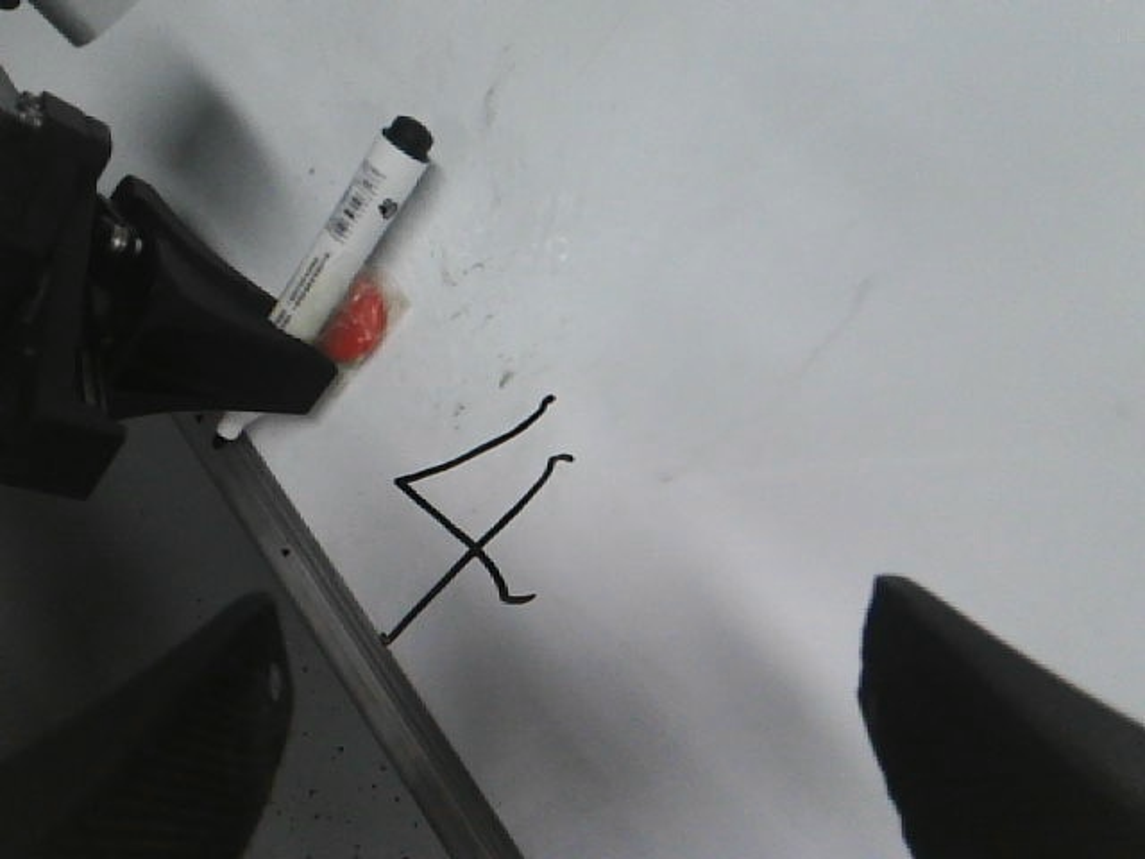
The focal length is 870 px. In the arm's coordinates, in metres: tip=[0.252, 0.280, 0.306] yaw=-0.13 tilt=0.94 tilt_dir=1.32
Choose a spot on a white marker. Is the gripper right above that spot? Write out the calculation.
White marker: at (396, 161)
Where the gripper would land: (489, 836)
Error right in the image ≈ -0.040 m
Error up in the image ≈ 0.164 m
Image right, in the arm's axes = (cos(yaw), sin(yaw)) = (cos(-0.13), sin(-0.13)) = (0.992, -0.130)
Image up, in the arm's axes = (-sin(yaw), cos(yaw)) = (0.130, 0.992)
Move = error right × image right + error up × image up = -0.040 × (0.992, -0.130) + 0.164 × (0.130, 0.992) = (-0.018, 0.168) m
New position = tip + move = (0.252, 0.280) + (-0.018, 0.168) = (0.234, 0.448) m
Length of the move = √((-0.018)² + 0.168²) = 0.169 m
Lined up (within 0.02 m)? 0.169 ≥ 0.02, so no
